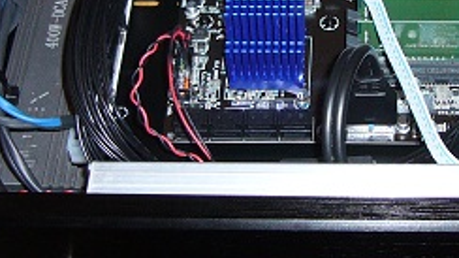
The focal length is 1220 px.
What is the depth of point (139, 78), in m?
0.576
